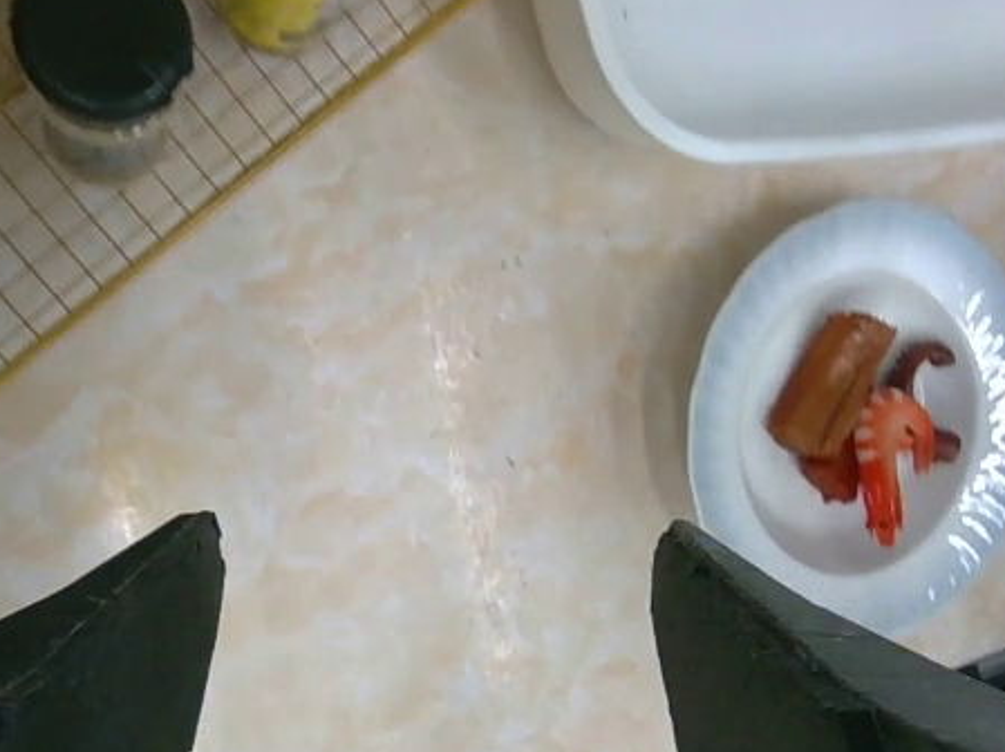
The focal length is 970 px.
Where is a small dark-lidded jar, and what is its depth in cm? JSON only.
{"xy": [99, 12], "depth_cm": 22.3}
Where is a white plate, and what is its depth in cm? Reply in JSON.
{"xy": [883, 258], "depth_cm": 45.2}
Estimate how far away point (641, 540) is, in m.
0.46
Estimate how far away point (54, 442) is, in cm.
36.5
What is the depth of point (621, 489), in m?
0.46
